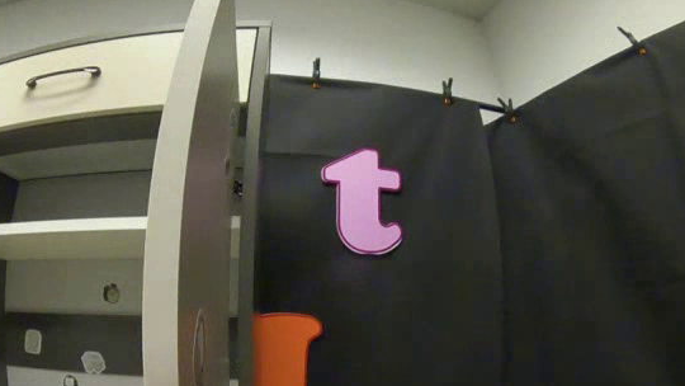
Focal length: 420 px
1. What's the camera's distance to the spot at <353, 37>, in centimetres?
179.8
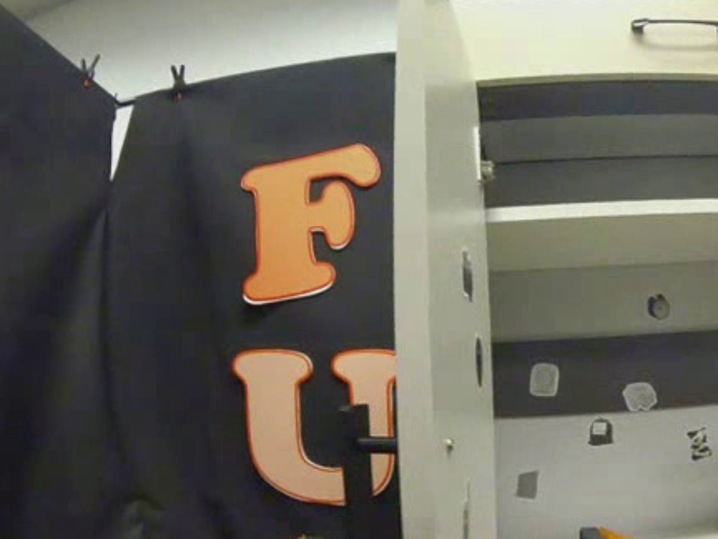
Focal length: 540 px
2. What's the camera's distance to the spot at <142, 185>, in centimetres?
113.9
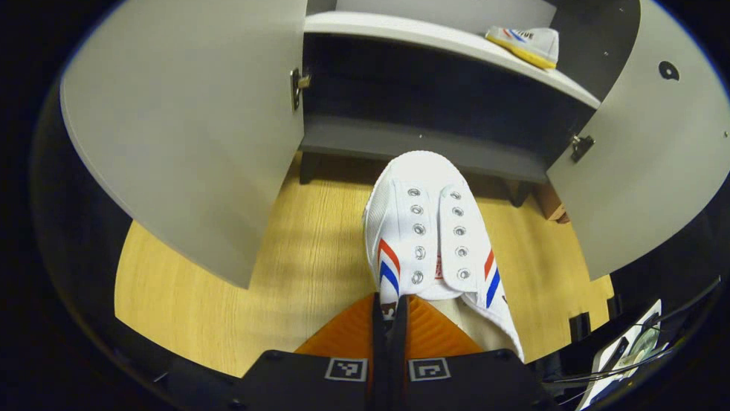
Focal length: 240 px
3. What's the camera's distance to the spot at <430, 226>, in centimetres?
15.0
